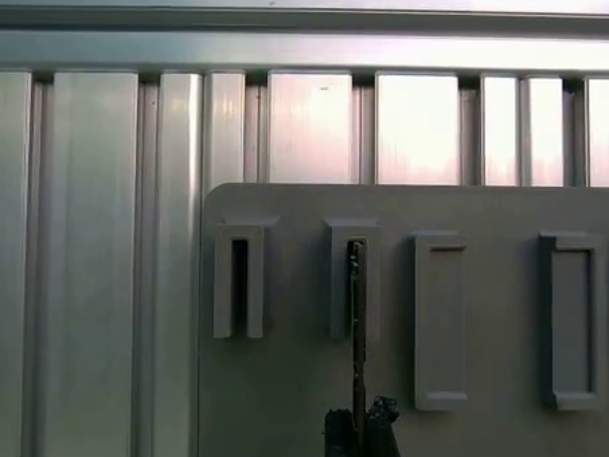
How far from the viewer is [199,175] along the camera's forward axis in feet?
0.643

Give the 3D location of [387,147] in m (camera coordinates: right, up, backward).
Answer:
(0.031, 0.030, -0.194)

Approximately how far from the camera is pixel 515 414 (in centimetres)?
18.8

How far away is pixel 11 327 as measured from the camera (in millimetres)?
194

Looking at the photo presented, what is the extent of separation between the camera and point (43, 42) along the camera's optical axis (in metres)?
0.195

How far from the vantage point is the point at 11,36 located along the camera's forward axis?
19.5 centimetres

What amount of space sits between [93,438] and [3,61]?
14.1 cm

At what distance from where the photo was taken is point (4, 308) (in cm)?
19.5

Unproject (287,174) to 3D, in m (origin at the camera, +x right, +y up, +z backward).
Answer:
(-0.006, 0.020, -0.194)

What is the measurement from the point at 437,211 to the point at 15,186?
0.153 metres

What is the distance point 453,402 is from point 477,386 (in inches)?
0.64

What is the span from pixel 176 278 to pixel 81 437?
6.6 cm

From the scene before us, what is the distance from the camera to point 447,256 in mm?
179

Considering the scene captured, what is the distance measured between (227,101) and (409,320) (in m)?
0.102

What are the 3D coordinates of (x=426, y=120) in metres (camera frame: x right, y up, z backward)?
(0.045, 0.040, -0.194)

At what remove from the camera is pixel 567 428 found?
188mm

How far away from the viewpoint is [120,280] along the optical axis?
0.638ft

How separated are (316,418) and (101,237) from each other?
0.100m
